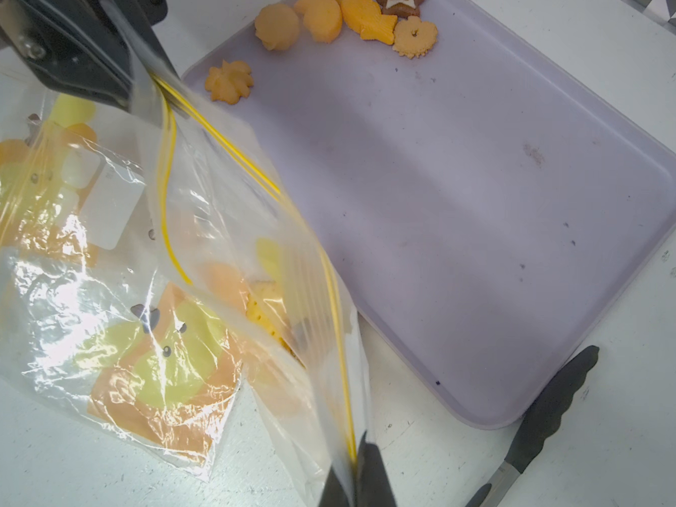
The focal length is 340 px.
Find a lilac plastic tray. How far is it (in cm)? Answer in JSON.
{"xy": [486, 198], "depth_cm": 28.7}
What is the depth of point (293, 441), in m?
0.232
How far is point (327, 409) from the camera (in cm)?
8.8
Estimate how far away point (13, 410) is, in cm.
24.7
